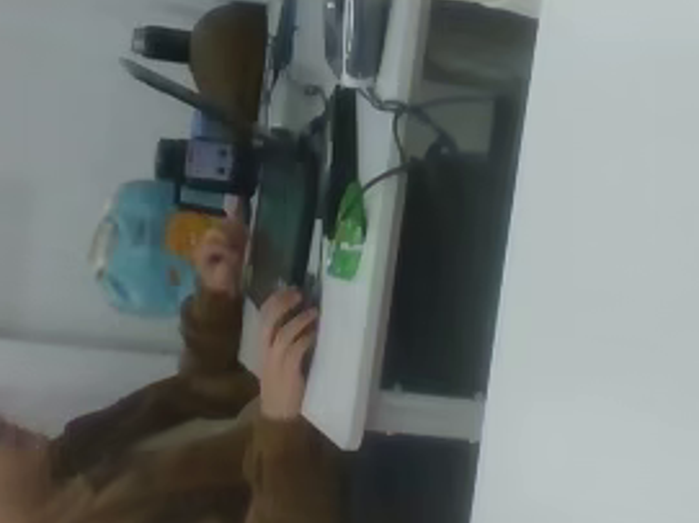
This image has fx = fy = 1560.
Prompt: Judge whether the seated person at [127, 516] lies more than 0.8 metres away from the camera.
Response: yes

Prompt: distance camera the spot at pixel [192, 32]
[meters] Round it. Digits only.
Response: 2.8

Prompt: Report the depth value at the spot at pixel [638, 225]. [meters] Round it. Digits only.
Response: 0.7

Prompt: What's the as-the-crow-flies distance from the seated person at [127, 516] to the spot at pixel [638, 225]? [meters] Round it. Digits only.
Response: 1.3

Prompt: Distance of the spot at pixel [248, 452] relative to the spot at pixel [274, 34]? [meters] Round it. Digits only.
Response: 0.9

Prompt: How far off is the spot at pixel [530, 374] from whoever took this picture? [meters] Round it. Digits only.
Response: 0.9

